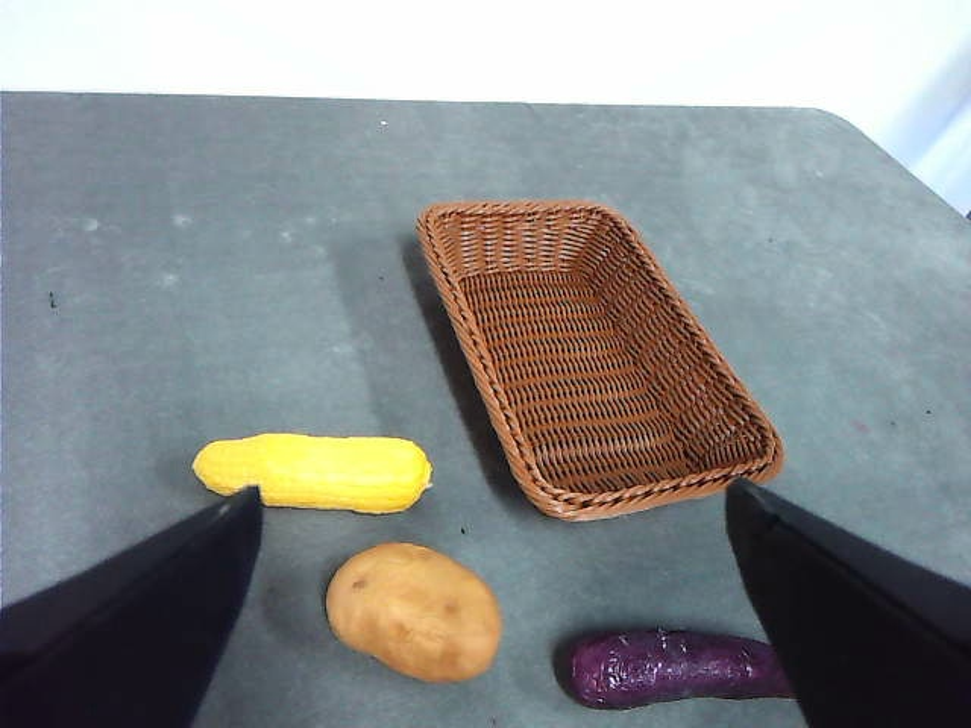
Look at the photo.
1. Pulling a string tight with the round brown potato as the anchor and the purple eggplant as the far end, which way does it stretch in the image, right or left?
Right.
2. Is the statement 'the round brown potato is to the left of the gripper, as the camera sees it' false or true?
True.
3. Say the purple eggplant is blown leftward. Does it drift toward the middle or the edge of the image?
The middle.
